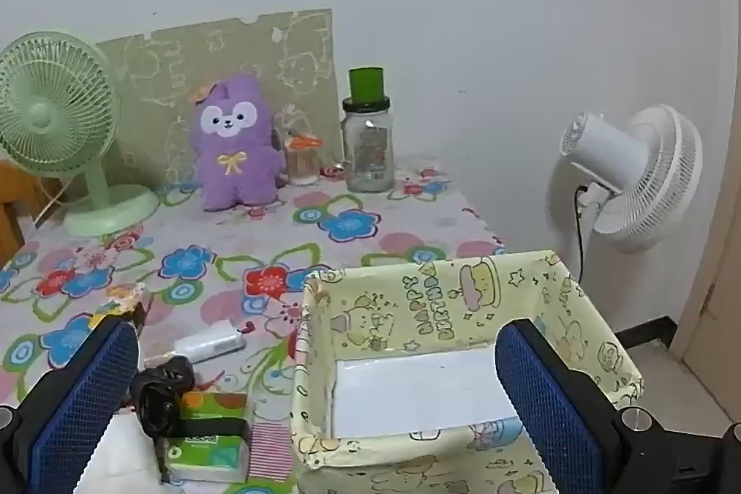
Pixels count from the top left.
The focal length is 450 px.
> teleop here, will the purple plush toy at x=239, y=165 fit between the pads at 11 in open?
yes
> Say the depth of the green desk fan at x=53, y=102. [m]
Approximately 0.52 m.
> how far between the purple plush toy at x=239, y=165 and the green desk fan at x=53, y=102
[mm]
Around 291 mm.
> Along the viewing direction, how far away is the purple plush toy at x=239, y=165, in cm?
Its depth is about 67 cm.
